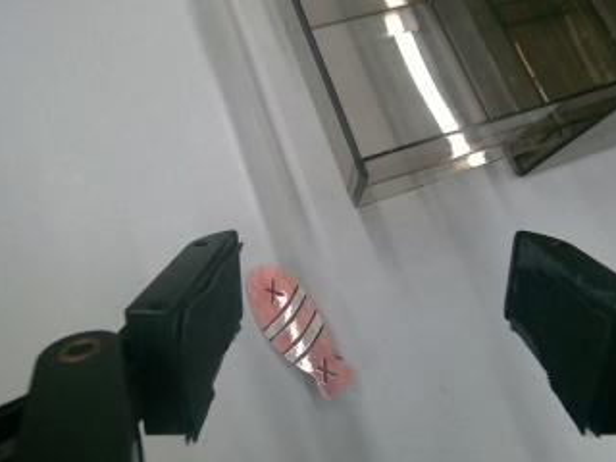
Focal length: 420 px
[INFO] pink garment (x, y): not in view
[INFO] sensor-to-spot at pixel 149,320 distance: 0.07 m
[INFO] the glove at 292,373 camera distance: not in the image
